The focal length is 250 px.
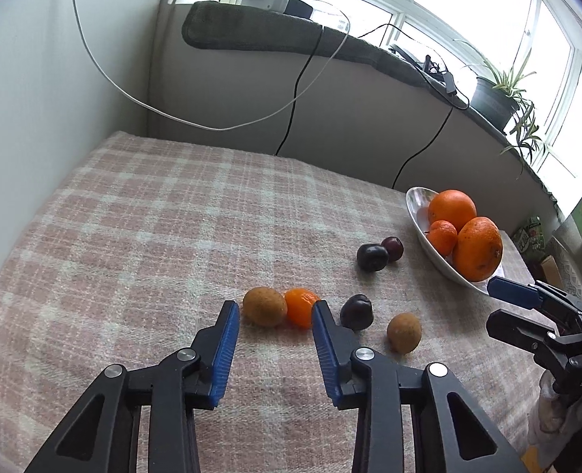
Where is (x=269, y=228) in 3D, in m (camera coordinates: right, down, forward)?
(-0.018, -0.007, 0.212)

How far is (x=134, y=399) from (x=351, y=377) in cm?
7.2

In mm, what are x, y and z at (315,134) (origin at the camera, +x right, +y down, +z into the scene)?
(43, -176, 406)

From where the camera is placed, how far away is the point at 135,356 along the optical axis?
10.6 centimetres

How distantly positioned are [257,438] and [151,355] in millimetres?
73

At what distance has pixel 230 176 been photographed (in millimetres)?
247

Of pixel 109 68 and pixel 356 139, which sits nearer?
pixel 109 68

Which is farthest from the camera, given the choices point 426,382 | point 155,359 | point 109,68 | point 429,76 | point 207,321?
point 429,76

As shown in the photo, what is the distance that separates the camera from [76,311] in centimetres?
10.6

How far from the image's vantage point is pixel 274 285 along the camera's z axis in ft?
0.57

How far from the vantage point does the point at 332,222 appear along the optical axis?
24.5 centimetres

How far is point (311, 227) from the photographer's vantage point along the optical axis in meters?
0.23

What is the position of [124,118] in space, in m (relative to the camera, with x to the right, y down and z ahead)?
(-0.243, -0.179, 0.280)

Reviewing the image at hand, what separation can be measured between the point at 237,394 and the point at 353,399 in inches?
2.98

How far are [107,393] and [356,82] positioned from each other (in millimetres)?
458

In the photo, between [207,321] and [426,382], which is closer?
[426,382]

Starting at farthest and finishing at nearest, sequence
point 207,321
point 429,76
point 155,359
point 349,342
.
point 429,76 > point 207,321 > point 155,359 > point 349,342

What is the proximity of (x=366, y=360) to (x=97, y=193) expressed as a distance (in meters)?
0.24

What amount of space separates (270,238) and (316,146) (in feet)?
0.91

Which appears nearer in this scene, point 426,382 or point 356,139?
point 426,382

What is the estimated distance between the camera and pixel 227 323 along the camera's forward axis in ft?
0.32

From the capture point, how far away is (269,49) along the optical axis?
304 millimetres

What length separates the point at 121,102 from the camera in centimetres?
25.2
